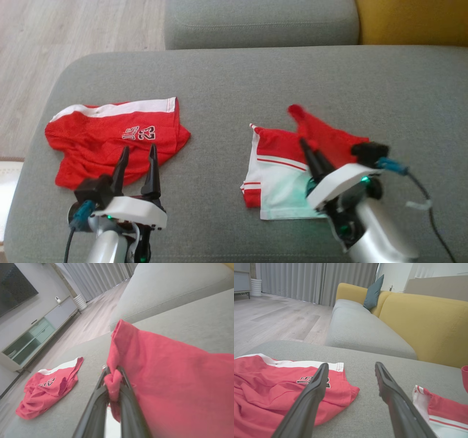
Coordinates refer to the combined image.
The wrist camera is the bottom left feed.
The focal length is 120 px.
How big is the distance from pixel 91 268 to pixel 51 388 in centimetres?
395.4

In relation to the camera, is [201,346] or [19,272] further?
[19,272]

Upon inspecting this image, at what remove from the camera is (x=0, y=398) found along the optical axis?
1688 mm

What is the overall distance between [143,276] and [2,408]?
2.156 meters

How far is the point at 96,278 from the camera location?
3.589 meters

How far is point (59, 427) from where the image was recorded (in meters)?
0.245

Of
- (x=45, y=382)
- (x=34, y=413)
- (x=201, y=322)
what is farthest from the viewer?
(x=45, y=382)

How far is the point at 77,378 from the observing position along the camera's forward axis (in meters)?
0.333

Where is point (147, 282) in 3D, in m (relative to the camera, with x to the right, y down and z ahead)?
(0.170, -0.378, 0.707)

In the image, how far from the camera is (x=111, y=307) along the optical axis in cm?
215.3

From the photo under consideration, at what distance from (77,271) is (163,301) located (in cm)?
388.2

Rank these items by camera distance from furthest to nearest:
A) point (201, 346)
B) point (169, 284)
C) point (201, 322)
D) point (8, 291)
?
point (8, 291) > point (169, 284) > point (201, 322) > point (201, 346)

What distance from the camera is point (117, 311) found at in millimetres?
686

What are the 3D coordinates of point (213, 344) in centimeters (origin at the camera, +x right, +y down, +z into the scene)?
(15.3, -1.0, 19.8)

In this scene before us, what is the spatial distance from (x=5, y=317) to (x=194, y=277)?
2.691 meters

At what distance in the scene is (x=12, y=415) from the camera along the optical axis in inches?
45.88

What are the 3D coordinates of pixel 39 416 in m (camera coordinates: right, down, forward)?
(-0.208, 0.179, 0.305)

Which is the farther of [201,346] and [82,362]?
[82,362]

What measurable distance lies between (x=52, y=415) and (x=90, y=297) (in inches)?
165.93

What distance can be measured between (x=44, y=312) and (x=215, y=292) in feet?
9.979

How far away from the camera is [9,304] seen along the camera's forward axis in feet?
6.687

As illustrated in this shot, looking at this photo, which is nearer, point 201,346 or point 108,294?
point 201,346

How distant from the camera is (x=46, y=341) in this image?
2208mm
